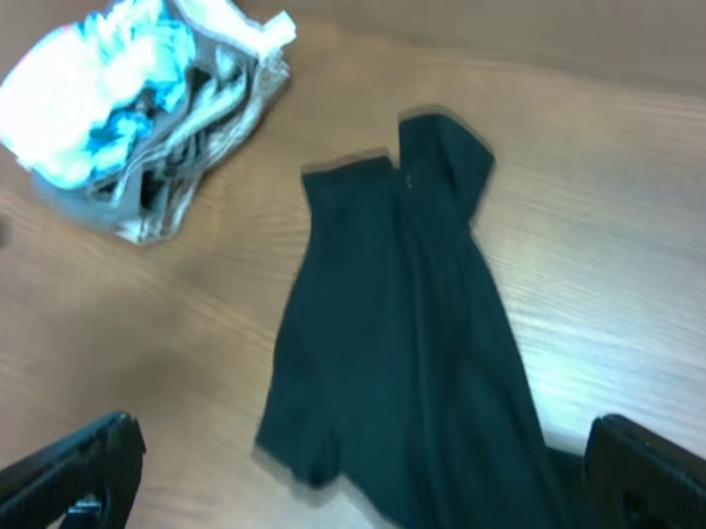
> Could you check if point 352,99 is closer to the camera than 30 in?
yep
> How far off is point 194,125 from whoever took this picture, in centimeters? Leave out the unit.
50.5
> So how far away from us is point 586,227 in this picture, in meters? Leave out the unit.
0.426
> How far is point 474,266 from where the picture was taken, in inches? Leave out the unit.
17.1
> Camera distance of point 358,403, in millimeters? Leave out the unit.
425
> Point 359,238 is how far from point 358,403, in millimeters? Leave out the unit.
154
